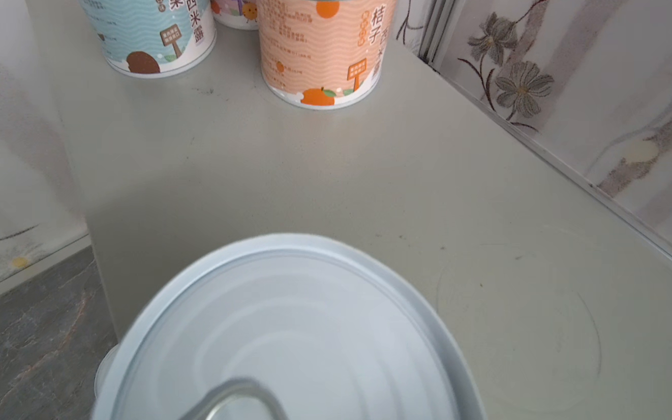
Tell me the distance from the camera to pixel <253, 125>. In centimetres, please. Format: JSON
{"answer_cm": 18.3}
Work out how much farther pixel <295, 184> lies from the camera than pixel <145, 357> does. In centimetres, please. Format: JSON
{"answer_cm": 10.1}
Would pixel <115, 319> be more than 26 cm from the camera in this shot? Format: JSON
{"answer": false}
How far away from the viewer does pixel <112, 94> sit, in centimetres? Format: JSON
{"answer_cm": 18.3}
Is pixel <638, 125> farther from the camera than pixel <558, 192>? Format: JSON
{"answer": true}
Measure how far pixel <253, 125> and pixel <145, 357> are from each other. In centimetres, please. Format: JSON
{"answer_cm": 13.7}
